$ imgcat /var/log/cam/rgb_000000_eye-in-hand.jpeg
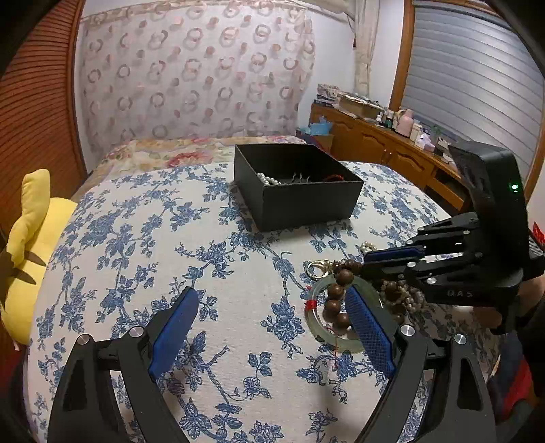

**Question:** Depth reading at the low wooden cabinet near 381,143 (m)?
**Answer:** 1.359 m

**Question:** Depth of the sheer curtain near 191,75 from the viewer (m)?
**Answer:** 1.395 m

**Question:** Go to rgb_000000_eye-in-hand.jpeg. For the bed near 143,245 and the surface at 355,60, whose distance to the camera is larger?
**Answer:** the surface at 355,60

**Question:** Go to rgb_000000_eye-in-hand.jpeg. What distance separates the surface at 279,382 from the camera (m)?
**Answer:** 0.114 m

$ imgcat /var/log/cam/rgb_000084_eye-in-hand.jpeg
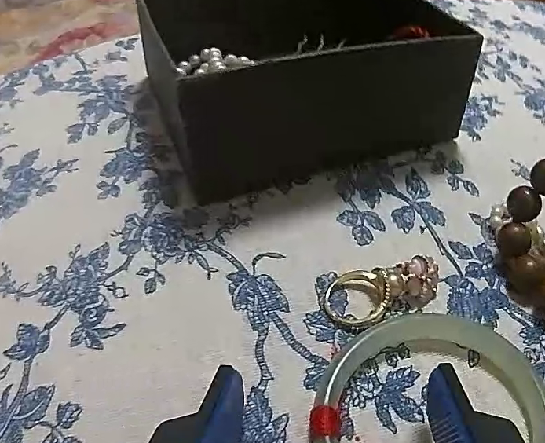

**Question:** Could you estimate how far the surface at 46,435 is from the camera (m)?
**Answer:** 0.124 m

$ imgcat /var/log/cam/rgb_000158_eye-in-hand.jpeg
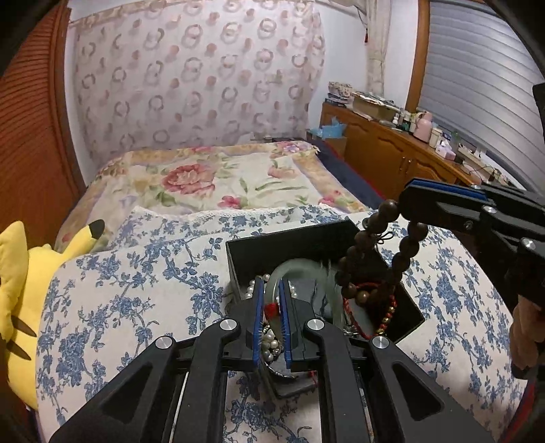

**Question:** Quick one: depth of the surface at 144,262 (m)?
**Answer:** 0.212 m

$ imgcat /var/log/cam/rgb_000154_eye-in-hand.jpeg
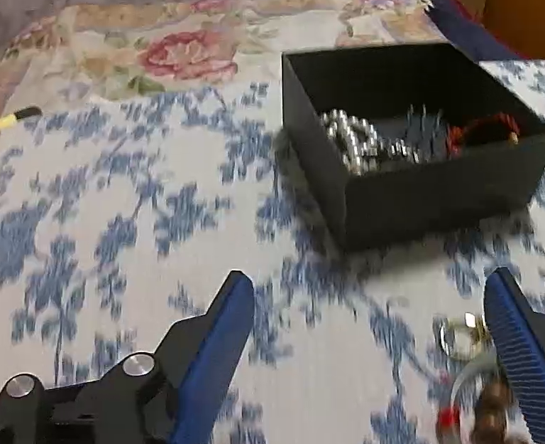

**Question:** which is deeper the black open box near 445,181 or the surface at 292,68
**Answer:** the surface at 292,68

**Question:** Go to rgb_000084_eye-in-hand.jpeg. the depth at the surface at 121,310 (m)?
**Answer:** 0.157 m

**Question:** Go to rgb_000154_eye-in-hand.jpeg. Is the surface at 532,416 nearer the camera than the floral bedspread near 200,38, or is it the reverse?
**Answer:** the surface at 532,416

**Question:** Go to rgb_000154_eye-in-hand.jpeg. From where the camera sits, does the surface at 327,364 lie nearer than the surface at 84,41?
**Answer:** yes

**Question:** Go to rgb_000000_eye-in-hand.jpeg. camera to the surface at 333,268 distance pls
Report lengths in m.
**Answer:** 0.191 m

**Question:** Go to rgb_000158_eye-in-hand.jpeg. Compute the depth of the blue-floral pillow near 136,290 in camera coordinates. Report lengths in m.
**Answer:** 0.184 m

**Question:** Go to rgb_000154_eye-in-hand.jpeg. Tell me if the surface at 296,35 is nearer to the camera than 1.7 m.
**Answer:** yes

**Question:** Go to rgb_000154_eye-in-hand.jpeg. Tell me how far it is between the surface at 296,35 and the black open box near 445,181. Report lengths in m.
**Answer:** 1.004 m

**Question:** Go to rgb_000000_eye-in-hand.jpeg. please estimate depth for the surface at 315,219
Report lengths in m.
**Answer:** 0.242 m

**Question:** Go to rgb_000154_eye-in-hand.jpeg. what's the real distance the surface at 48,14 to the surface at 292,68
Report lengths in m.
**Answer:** 2.029 m

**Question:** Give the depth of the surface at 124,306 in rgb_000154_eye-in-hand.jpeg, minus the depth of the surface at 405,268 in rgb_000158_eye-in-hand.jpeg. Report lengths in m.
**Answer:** 0.098 m

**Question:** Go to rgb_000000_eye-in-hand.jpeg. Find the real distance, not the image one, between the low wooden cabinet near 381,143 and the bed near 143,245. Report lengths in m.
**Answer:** 1.680 m

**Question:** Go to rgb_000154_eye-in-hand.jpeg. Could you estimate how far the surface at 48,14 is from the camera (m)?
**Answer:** 1.732 m

